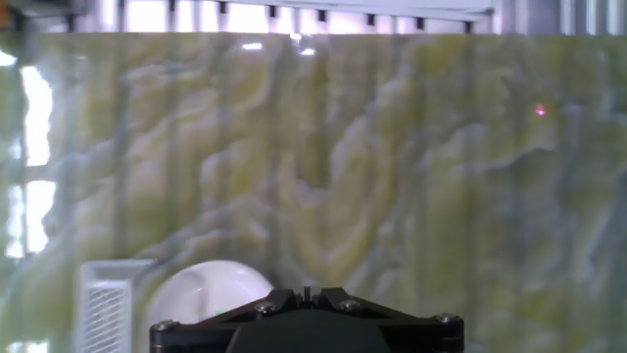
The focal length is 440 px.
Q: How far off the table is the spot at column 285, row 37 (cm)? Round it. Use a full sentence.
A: Relative to the table, the height of the spot at column 285, row 37 is 0 cm.
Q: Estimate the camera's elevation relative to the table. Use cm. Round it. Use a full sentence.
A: The camera is 35 cm above the table.
